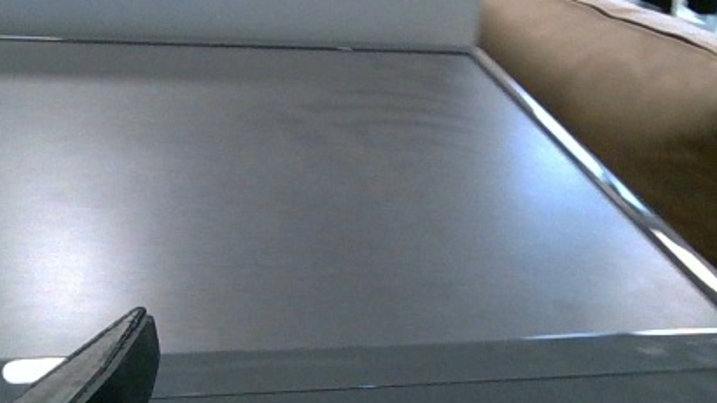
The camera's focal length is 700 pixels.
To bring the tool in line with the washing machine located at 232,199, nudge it left.
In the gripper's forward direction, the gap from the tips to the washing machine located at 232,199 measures 27.1 centimeters.
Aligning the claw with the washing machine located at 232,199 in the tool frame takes 8.8 centimeters left and 13.0 centimeters down.
